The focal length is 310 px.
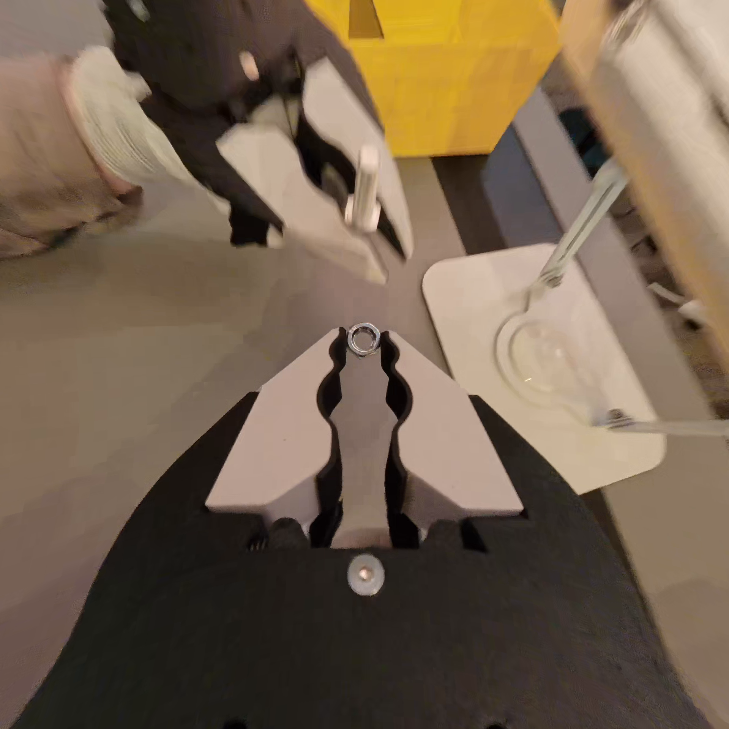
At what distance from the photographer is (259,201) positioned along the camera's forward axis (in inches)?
5.38

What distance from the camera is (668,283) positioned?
50.63 inches

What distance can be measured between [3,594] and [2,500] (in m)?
0.056

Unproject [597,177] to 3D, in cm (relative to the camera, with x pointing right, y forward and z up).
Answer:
(13.3, 17.5, 10.7)

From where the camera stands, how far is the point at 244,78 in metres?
0.130

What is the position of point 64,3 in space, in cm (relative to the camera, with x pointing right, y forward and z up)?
(-34.3, 35.0, 41.3)

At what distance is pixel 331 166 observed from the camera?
15.6 centimetres

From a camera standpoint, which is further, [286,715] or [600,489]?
[600,489]

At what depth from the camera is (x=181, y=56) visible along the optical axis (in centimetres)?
12.4

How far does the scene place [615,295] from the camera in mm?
312

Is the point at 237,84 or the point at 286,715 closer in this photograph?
the point at 286,715

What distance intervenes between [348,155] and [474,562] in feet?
0.537

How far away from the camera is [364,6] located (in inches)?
11.86

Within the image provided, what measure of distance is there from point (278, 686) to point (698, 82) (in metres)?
0.227

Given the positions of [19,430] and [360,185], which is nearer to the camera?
[360,185]

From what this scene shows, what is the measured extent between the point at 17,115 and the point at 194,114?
138mm

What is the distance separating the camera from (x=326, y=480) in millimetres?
70

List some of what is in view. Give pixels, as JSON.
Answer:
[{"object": "small silver nut", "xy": [363, 341]}]
